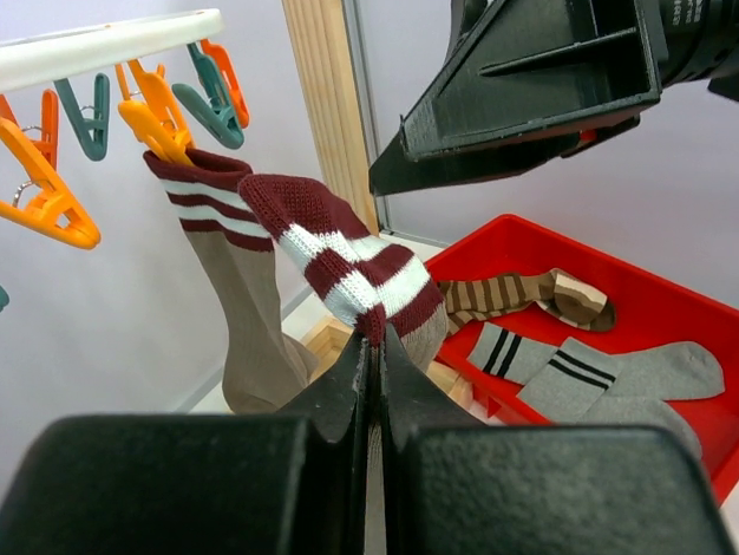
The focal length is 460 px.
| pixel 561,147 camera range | 20.0 cm. |
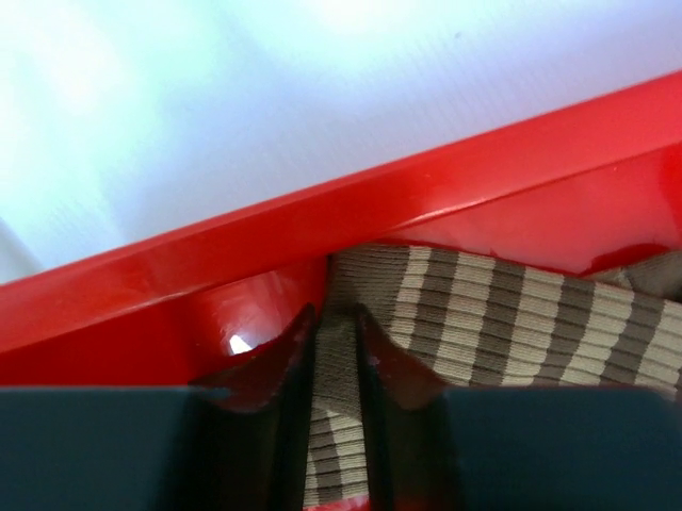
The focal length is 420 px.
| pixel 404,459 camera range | 6.3 cm. |
